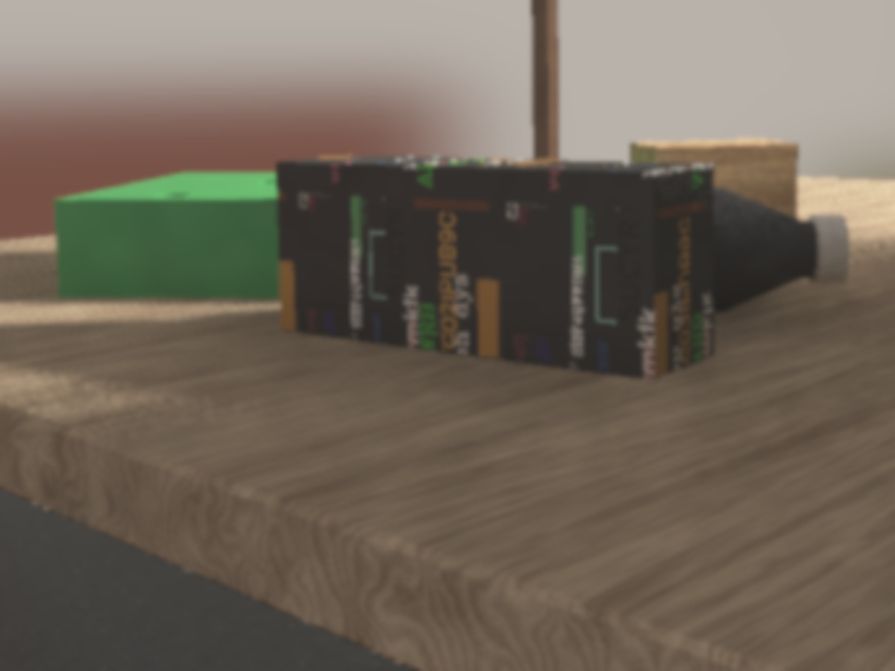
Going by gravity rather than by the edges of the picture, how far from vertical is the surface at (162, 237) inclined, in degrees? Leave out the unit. 0
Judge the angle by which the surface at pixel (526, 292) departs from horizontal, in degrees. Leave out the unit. 90
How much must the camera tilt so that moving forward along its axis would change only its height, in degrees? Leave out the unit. 79
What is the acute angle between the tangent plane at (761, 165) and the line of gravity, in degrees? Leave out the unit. 0
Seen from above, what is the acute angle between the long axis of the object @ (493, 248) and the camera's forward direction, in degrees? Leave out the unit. 53
